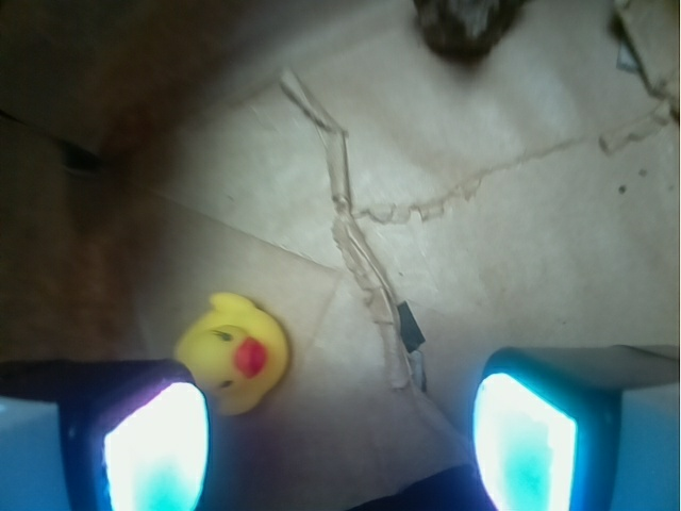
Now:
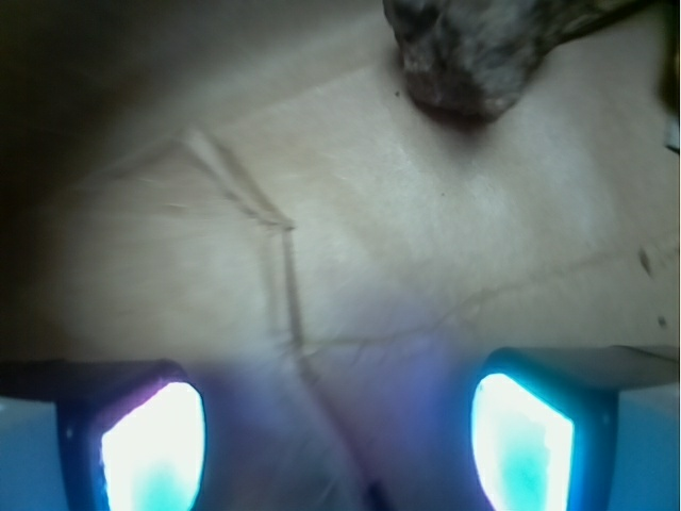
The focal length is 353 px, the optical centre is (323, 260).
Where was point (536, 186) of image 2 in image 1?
[518, 98]
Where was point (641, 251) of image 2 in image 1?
[600, 139]
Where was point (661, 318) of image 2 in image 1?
[621, 187]
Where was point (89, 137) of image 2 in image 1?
[211, 84]
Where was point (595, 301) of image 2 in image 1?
[564, 173]
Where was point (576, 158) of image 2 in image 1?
[547, 77]
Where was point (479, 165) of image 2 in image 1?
[476, 86]
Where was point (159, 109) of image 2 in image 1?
[257, 63]
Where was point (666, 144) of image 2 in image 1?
[618, 65]
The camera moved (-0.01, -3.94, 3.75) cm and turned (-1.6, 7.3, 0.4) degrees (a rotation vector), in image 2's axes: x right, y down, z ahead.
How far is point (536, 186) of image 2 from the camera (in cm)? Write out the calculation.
Same point in image 1: (518, 98)
Lens distortion: too large to triangulate
Depth by eye: about 7.8 cm
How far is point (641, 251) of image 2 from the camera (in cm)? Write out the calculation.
Same point in image 1: (600, 139)
Lens distortion: too large to triangulate
Depth by eye: about 7.4 cm
